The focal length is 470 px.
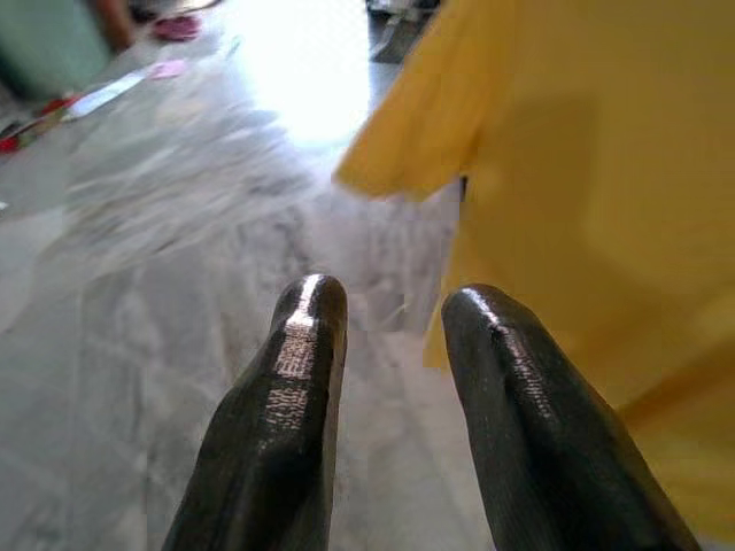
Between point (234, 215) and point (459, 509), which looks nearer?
point (459, 509)

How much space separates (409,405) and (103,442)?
1.862 feet

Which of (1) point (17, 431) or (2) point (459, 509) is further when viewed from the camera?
(1) point (17, 431)

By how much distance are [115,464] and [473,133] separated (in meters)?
0.858

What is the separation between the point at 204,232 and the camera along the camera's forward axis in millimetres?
1176

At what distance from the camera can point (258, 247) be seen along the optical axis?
111.9 cm

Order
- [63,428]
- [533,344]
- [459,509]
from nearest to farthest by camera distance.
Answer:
[533,344] < [459,509] < [63,428]

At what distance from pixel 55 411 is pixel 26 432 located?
5.7 cm

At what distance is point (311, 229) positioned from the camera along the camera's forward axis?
1.139m

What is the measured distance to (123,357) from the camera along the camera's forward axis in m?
0.960

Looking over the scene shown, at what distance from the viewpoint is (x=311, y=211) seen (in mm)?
1178

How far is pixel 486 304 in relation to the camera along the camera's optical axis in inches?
3.32

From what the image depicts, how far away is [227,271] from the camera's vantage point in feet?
3.545

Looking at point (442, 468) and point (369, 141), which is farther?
point (442, 468)

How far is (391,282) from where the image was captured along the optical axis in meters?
1.008

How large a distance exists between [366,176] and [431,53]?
0.096 m

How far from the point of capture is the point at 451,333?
0.312 ft

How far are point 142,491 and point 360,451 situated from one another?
38.4 cm

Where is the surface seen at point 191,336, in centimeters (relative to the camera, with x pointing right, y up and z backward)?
(-38.1, -12.9, -97.5)

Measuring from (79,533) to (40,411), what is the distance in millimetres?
256

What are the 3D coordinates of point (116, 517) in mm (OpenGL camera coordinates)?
(-439, -413, -794)

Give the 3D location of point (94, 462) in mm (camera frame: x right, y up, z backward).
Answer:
(-505, -338, -842)

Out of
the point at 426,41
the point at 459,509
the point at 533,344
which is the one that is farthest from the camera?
the point at 459,509
